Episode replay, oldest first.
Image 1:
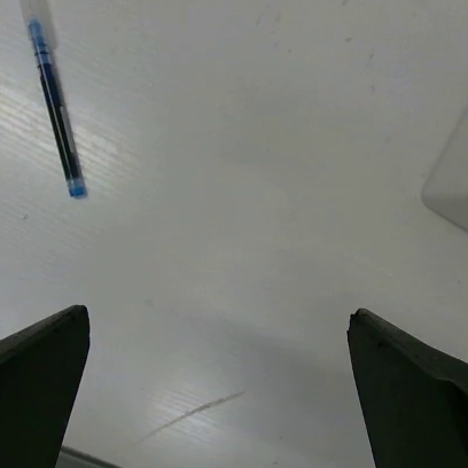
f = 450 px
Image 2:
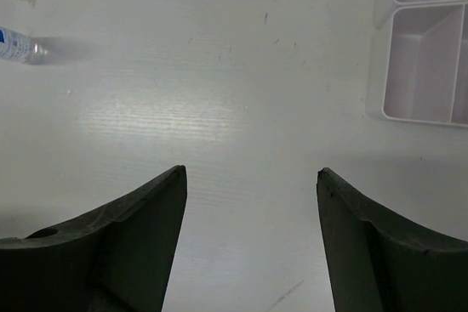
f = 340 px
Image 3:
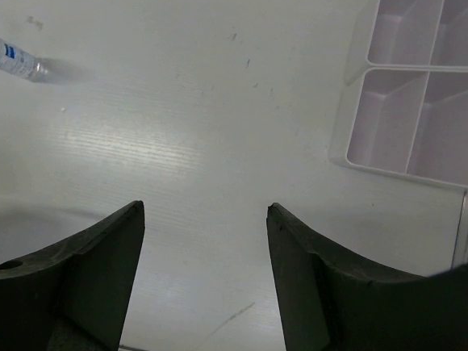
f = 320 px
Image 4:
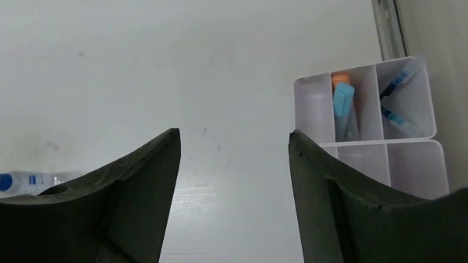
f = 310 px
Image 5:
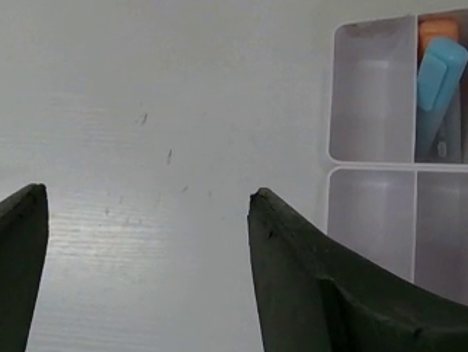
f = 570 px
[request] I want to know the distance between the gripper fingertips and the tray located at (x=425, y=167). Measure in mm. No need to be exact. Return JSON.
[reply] {"estimate_mm": 231}
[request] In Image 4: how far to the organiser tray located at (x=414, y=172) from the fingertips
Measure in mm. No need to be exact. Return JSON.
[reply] {"estimate_mm": 272}
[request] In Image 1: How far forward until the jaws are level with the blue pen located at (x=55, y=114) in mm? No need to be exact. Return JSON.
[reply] {"estimate_mm": 176}
